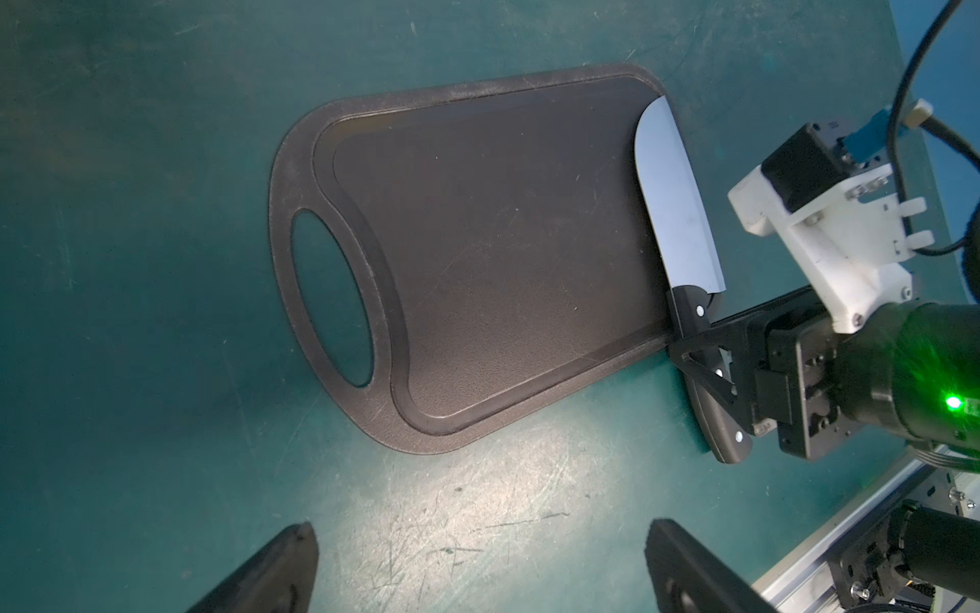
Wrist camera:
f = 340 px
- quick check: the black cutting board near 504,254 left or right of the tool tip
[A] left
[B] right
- [B]
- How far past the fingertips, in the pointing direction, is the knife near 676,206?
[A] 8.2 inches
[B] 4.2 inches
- [A]
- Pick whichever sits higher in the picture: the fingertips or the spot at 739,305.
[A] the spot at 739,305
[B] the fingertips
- [A]
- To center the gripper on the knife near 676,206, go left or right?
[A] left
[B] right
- [B]
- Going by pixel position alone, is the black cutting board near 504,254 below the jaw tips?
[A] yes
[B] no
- [B]
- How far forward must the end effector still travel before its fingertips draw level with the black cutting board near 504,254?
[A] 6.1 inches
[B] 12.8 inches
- [A]
